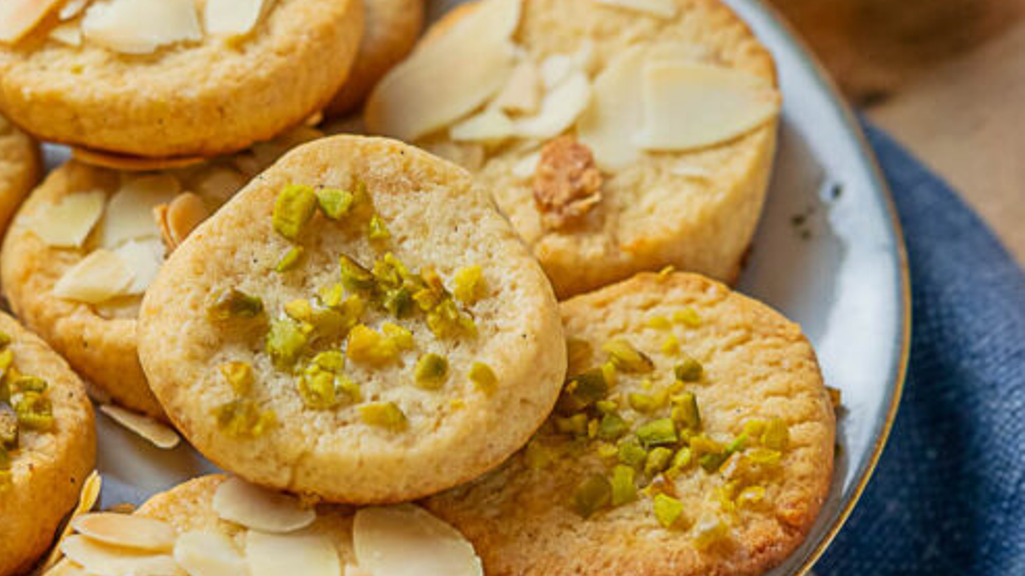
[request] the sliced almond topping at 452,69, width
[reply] 0.5 inches
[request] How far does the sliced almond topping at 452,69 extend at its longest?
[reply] 1.1 inches
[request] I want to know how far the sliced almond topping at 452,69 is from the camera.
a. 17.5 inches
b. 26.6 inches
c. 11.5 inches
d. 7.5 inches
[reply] a. 17.5 inches
